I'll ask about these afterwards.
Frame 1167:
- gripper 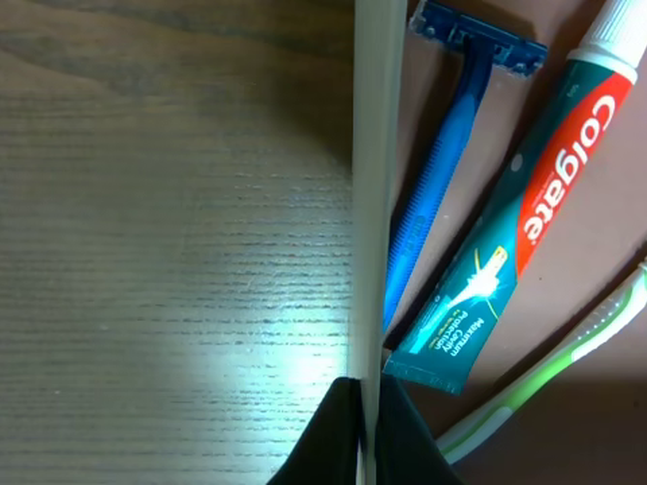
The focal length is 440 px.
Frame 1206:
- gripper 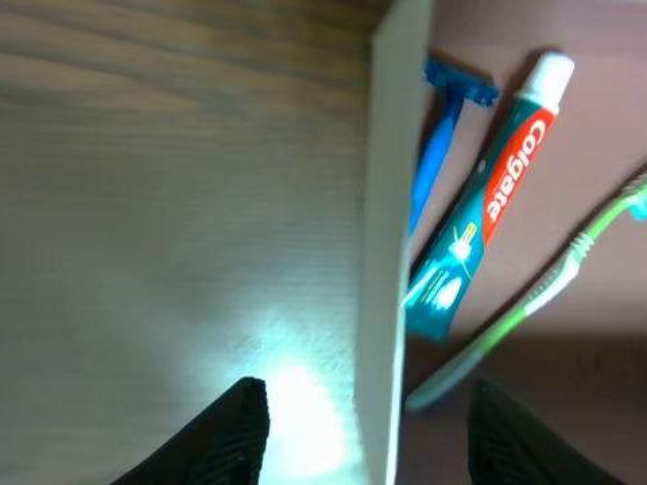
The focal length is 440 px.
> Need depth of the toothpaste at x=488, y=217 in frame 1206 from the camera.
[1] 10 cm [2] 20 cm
2
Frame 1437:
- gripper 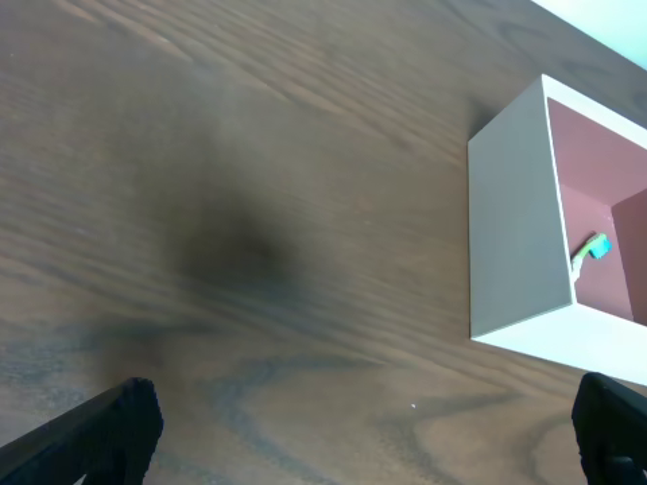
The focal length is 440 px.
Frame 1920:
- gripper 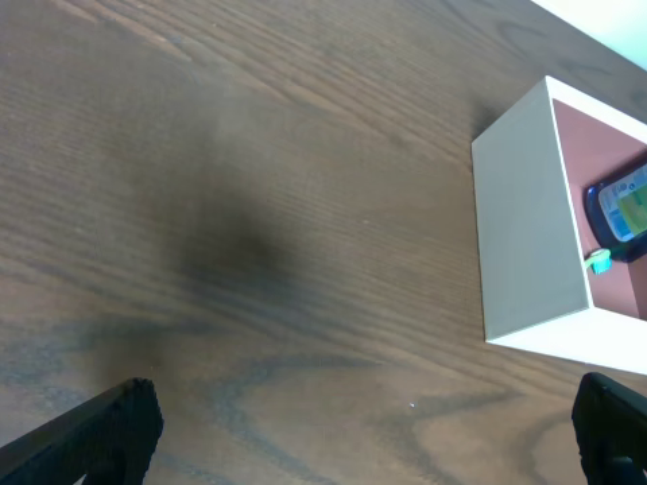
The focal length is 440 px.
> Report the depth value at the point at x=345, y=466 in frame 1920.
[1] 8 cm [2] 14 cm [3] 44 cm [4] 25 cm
4
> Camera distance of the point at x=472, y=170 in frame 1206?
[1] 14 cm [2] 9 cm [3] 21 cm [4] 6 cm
3
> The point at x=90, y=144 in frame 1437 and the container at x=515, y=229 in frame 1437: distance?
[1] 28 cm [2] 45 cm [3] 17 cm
1
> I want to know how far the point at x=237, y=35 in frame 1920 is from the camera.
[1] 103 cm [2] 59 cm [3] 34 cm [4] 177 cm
3
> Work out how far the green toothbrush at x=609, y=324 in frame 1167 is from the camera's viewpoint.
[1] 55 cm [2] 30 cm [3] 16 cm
3
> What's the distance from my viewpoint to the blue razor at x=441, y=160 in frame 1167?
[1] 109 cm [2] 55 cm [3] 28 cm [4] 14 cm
4
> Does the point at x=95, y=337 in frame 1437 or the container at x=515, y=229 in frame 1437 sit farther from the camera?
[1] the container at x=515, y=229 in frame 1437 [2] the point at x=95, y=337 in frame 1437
1
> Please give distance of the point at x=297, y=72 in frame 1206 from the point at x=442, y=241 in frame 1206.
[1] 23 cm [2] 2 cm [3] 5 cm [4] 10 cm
4
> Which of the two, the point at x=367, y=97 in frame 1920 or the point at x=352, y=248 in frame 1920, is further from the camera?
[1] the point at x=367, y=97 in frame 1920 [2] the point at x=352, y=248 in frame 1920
1
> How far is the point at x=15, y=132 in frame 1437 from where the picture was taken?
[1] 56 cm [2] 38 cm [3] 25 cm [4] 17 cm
3
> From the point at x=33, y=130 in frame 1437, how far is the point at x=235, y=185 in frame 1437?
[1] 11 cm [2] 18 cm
1
